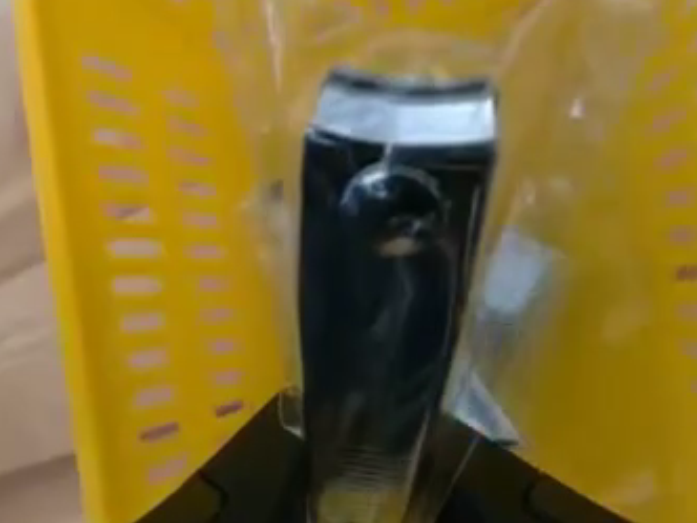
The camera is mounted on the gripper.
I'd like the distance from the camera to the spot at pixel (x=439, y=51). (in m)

0.152

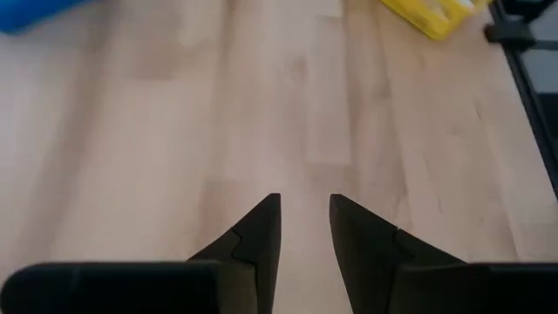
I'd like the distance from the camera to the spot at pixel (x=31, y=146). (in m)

0.245

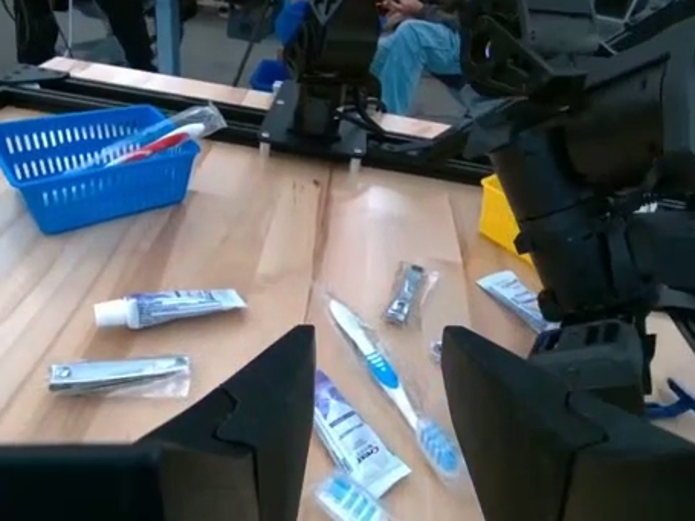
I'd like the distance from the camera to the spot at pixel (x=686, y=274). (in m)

0.261

